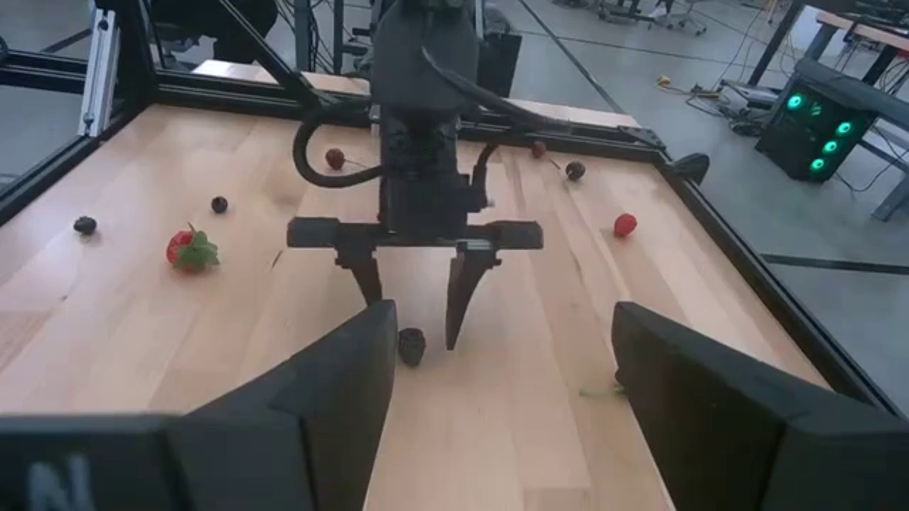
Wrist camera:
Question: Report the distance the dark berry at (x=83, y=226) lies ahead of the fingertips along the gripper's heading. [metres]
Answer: I'd say 0.278 m.

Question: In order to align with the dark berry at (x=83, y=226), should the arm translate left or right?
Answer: Left!

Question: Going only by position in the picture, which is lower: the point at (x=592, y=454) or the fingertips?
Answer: The point at (x=592, y=454) is lower in the picture.

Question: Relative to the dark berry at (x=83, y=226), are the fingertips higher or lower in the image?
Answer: The fingertips are lower in the image.

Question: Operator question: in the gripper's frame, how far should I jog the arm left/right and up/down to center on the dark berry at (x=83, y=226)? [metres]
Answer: Shift 0.331 m left and 0.060 m down.

